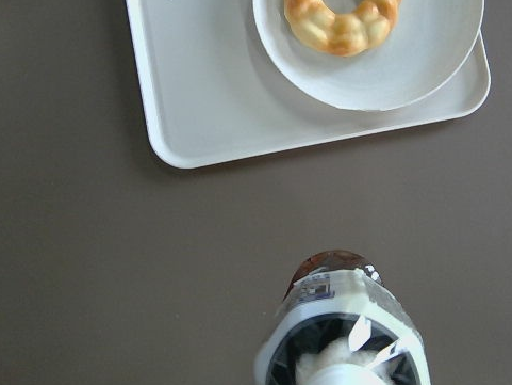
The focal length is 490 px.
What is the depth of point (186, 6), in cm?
45.3
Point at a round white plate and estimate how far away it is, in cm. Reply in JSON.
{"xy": [431, 41], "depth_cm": 44.3}
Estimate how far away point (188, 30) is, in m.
0.451
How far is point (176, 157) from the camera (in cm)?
44.1
